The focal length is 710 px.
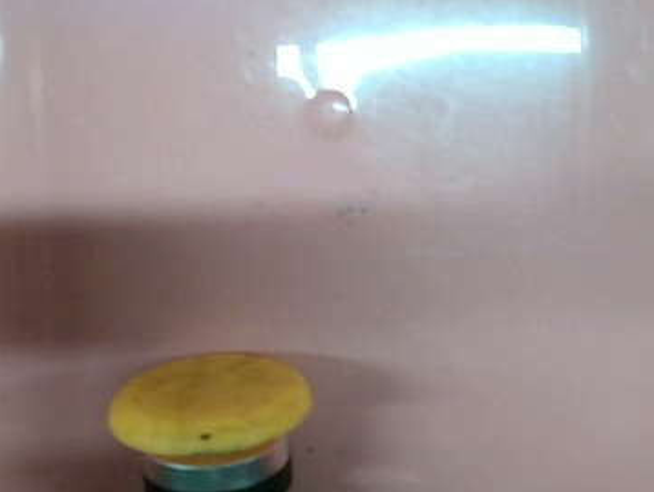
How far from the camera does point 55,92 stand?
0.484 feet

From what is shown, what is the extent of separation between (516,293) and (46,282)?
0.334ft

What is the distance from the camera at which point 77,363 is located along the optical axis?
0.15 m

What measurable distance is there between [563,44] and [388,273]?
2.29 inches

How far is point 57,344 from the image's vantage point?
0.501ft

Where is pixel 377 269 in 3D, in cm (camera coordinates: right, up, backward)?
(1.1, -0.5, -15.3)

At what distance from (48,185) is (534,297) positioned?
0.350 ft

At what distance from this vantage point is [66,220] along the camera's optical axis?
0.493 feet

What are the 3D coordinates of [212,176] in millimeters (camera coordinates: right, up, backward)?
(-24, 14, -150)

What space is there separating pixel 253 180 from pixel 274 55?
0.03m

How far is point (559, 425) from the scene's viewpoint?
15.7 centimetres

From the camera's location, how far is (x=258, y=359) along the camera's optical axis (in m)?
0.15

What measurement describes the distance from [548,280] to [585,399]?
0.093ft

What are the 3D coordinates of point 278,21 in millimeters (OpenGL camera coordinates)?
(-10, 45, -147)

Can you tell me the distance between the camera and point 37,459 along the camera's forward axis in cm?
15.5

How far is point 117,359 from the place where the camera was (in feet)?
0.50

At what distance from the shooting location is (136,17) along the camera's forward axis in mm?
147

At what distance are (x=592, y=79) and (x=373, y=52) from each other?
0.148 ft
